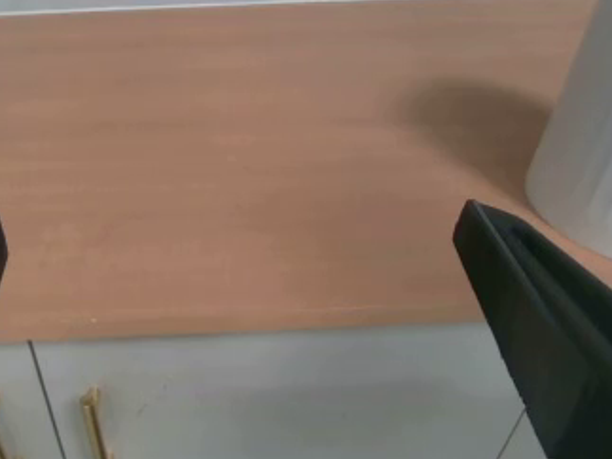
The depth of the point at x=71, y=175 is 51 centimeters.
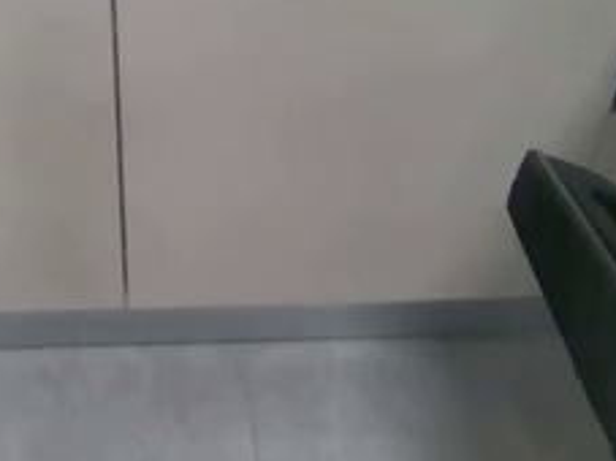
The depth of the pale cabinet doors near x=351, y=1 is 70 centimeters.
